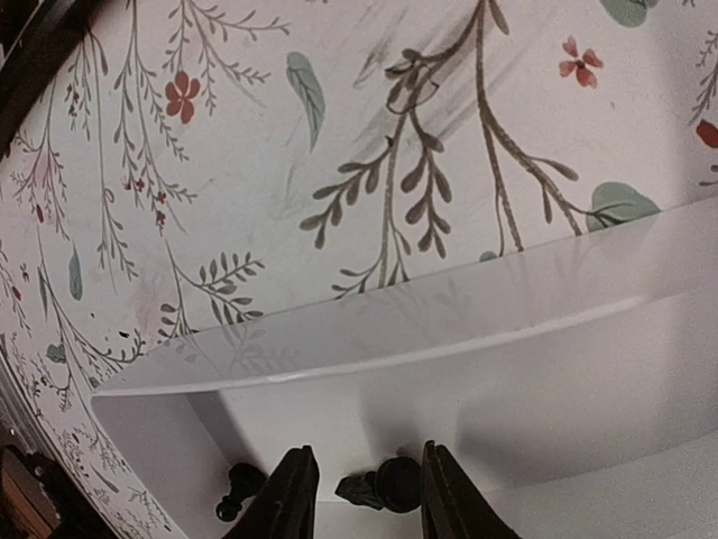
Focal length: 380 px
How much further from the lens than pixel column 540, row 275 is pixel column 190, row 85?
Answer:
2.2 cm behind.
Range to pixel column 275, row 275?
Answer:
Around 10.3 cm.
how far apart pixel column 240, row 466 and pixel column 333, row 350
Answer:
About 9.6 cm.
